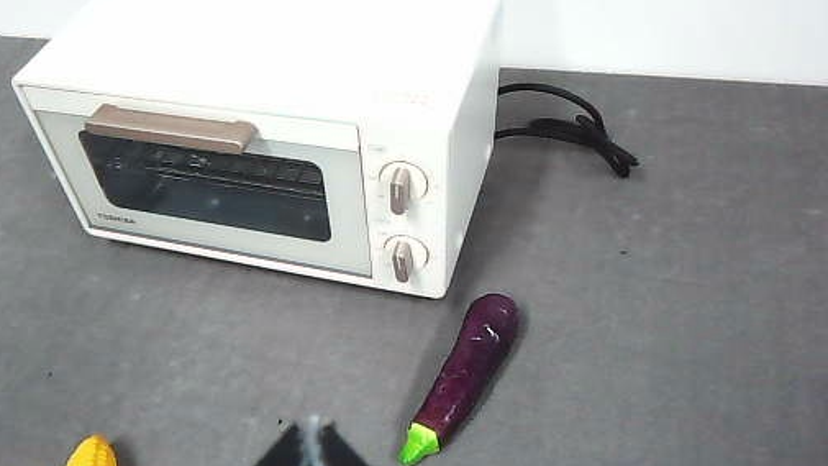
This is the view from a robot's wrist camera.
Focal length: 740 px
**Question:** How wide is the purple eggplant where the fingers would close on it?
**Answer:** About 0.035 m

